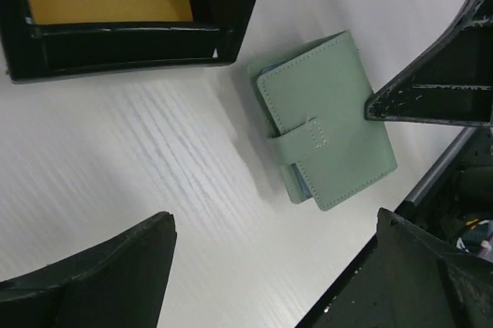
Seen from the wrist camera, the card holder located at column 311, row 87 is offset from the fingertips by 2.4 cm to the right.
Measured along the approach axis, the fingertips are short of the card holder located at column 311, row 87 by 12.0 cm.
